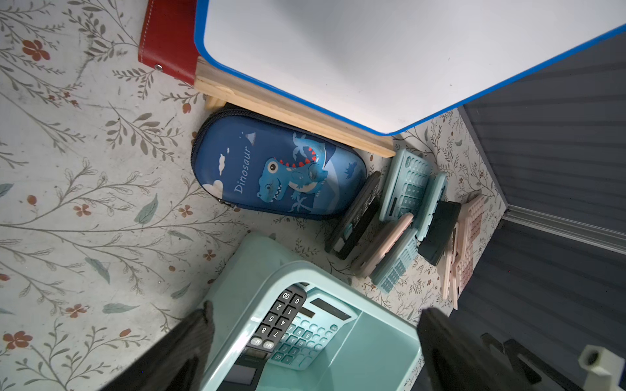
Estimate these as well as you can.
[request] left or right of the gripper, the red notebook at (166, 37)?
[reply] left
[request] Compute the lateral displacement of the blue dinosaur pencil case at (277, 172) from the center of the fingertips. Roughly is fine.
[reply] left 0.04 metres
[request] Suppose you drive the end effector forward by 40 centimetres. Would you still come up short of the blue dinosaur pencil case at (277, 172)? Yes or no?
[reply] no
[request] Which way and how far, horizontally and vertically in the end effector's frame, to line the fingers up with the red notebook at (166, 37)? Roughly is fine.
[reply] left 0.13 metres and up 0.12 metres
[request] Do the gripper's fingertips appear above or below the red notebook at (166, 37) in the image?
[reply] below
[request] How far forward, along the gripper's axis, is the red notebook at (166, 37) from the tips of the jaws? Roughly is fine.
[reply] approx. 0.18 metres
